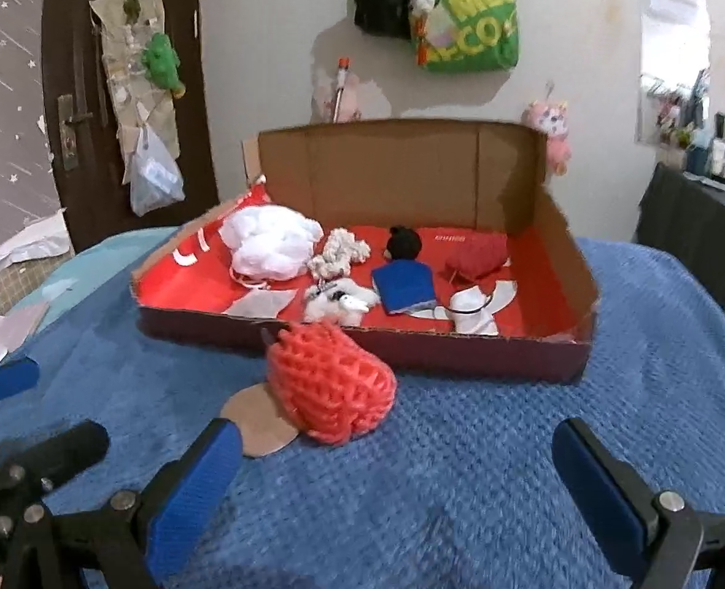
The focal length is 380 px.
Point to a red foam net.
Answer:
(329, 386)

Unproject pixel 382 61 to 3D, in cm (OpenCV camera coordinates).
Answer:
(5.4, -83.0, 115.6)

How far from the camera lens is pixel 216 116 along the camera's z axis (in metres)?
1.476

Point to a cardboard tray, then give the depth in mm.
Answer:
(554,359), 207 mm

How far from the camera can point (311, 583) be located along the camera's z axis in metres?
0.132

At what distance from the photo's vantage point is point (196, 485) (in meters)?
0.079

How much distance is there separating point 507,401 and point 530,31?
4.154ft

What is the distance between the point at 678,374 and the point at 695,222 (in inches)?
34.38

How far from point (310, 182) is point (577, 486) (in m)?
0.454

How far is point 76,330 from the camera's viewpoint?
33.1cm

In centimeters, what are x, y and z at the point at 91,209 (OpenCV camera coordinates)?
(-93.8, -30.1, 102.5)

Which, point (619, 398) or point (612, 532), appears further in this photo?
point (619, 398)

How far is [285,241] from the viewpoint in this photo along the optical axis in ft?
1.151

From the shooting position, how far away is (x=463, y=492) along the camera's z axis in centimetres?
16.7

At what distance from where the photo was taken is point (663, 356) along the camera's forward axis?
22.7 centimetres

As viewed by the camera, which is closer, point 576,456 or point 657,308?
point 576,456

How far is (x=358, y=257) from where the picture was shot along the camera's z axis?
14.57 inches

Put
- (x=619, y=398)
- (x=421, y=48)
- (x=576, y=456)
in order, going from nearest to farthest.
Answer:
(x=576, y=456) < (x=619, y=398) < (x=421, y=48)

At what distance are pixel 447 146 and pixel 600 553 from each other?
409 millimetres
